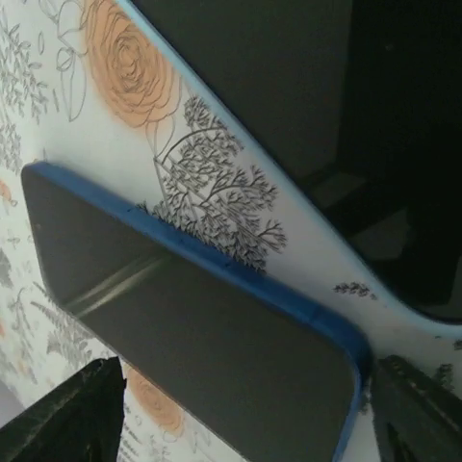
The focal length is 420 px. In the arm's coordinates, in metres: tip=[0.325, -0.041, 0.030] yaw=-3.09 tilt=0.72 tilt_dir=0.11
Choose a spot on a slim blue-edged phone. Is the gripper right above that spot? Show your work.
Slim blue-edged phone: pixel (251, 355)
Where the gripper would land: (283, 349)
Error right in the image ≈ -0.010 m
Error up in the image ≈ -0.008 m
Image right, in the arm's axes = (cos(yaw), sin(yaw)) = (cos(-3.09), sin(-3.09)) = (-0.999, -0.052)
Image up, in the arm's axes = (-sin(yaw), cos(yaw)) = (0.052, -0.999)
Move = error right × image right + error up × image up = -0.010 × (-0.999, -0.052) + (-0.008) × (0.052, -0.999) = (0.010, 0.009) m
Goal = tip + move = (0.325, -0.041) + (0.010, 0.009) = (0.335, -0.032) m
Distance to move = √(0.010² + 0.009²) = 0.013 m
Lined up (within 0.02 m)? 0.013 < 0.02, so yes
